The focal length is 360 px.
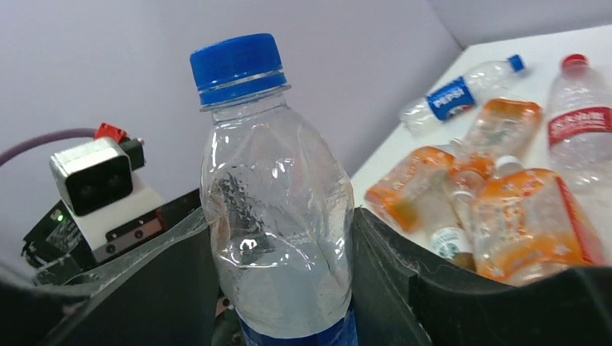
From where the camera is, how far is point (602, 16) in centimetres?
60.3

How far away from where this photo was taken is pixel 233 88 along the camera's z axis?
4.10 inches

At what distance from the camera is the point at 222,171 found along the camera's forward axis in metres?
0.109

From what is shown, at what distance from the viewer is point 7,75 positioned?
603 millimetres

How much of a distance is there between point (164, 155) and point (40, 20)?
315mm

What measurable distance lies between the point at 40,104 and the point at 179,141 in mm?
252

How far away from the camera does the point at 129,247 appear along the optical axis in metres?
0.230

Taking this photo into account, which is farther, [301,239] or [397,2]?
[397,2]

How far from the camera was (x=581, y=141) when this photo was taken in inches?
16.68

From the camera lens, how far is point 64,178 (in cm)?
19.9

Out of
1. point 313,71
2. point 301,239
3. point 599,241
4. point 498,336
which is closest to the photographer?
point 498,336

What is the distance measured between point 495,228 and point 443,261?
0.362m

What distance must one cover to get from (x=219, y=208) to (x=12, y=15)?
729 millimetres

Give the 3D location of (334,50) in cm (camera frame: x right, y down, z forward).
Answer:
(6.4, -27.4, 80.1)

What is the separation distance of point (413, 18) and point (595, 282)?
925 millimetres

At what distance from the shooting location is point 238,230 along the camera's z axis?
108mm

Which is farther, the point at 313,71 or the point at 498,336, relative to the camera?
the point at 313,71

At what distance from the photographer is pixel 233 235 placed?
0.358 feet

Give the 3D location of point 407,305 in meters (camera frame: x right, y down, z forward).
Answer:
(0.021, 0.027, 0.075)

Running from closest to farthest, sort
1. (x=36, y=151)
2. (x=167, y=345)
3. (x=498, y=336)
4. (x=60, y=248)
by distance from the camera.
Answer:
(x=498, y=336)
(x=167, y=345)
(x=60, y=248)
(x=36, y=151)

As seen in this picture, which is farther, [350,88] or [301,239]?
[350,88]

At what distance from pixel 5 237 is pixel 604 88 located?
99.7cm

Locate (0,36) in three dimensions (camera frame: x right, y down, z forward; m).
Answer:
(-0.524, -0.235, 0.588)
